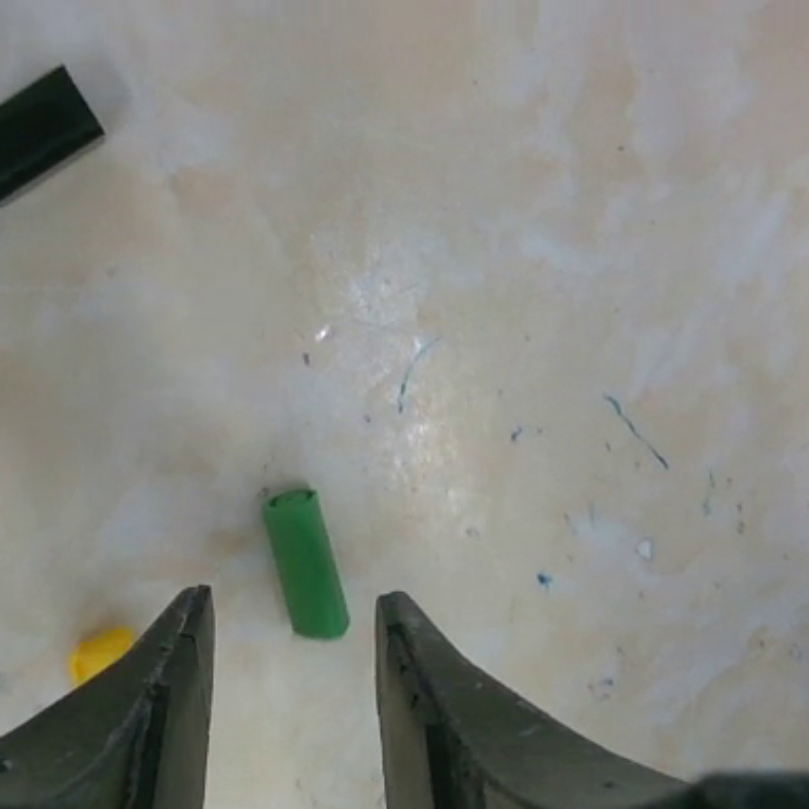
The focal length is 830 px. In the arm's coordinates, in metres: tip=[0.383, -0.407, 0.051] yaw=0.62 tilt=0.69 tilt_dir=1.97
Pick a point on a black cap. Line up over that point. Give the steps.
Black cap: pixel (45, 125)
Where the gripper would land: (281, 580)
Gap right in the picture ~ -0.041 m
Gap up in the picture ~ 0.084 m
Picture right, in the arm's axes = (cos(yaw), sin(yaw)) = (cos(0.62), sin(0.62)) = (0.814, 0.581)
Picture up, in the arm's axes = (-sin(yaw), cos(yaw)) = (-0.581, 0.814)
Move = gap right * picture right + gap up * picture up = -0.041 * (0.814, 0.581) + 0.084 * (-0.581, 0.814) = (-0.082, 0.045) m
Target = tip + move = (0.383, -0.407) + (-0.082, 0.045) = (0.301, -0.362) m
Length of the move = sqrt((-0.082)**2 + 0.045**2) = 0.094 m
Lined up to begin with (within 0.02 m)? 0.094 >= 0.02, so no
